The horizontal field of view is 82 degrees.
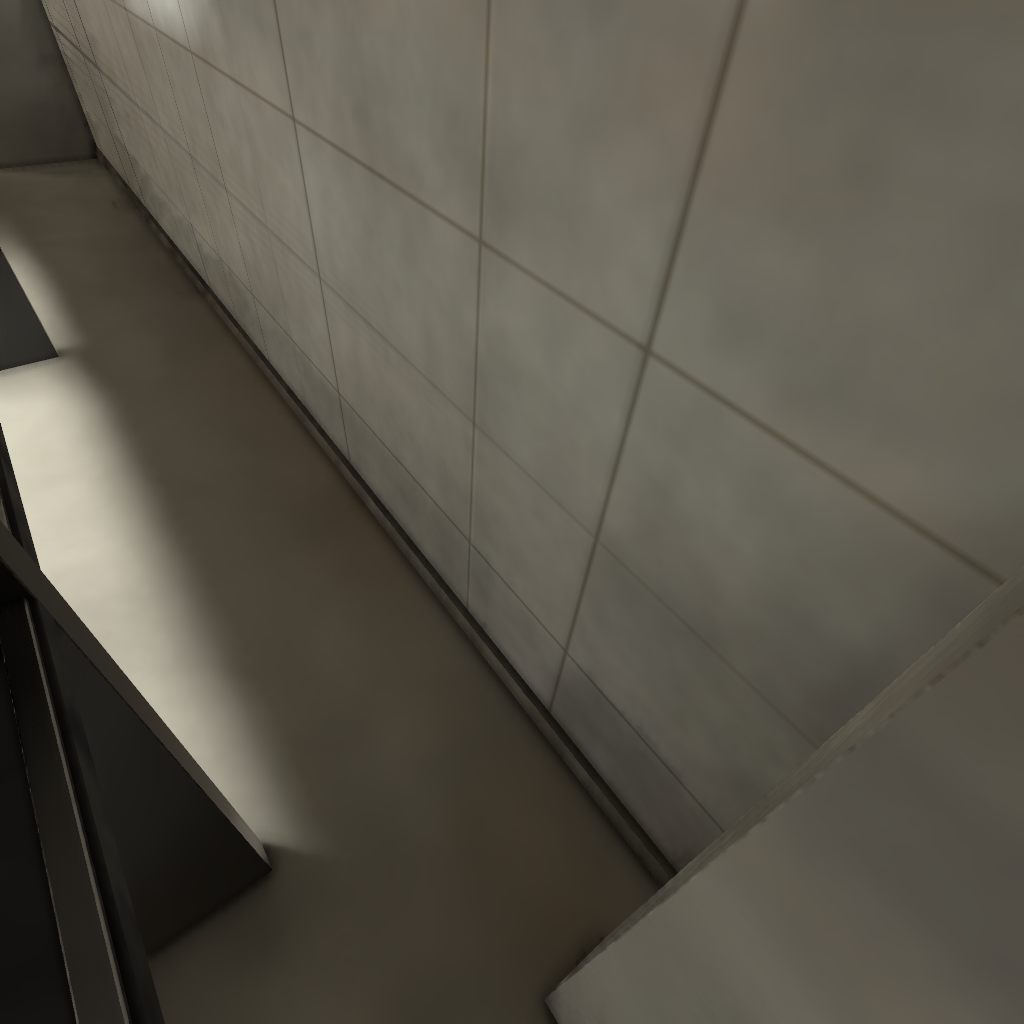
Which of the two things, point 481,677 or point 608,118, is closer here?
point 608,118

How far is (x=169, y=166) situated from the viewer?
2.047m

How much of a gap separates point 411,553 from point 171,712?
0.608m

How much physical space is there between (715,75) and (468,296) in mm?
451

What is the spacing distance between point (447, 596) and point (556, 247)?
91.0cm

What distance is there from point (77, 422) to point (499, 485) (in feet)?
5.095

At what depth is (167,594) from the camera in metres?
1.408

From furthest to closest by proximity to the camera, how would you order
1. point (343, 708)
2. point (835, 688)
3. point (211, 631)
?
point (211, 631) → point (343, 708) → point (835, 688)

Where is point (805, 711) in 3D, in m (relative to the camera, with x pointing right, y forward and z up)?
(0.313, 0.630, -0.213)

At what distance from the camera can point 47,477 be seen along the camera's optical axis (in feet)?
5.374

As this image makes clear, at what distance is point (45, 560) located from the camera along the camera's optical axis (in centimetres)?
144.8

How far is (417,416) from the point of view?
1159 mm

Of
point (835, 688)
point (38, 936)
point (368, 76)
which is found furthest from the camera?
point (368, 76)

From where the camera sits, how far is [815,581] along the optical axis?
0.553m

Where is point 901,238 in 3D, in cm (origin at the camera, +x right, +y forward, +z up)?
(25.7, 39.0, 18.1)

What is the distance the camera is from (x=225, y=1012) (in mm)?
904

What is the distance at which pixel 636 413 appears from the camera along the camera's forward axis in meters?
0.658

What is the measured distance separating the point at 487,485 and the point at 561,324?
0.387 metres

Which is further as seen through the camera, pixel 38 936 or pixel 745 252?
pixel 745 252

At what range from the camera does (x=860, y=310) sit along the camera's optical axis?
42.8cm

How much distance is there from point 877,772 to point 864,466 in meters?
0.325

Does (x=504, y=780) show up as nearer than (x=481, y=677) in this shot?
Yes

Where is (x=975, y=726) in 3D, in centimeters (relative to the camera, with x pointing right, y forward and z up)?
(13.9, 17.7, -6.4)
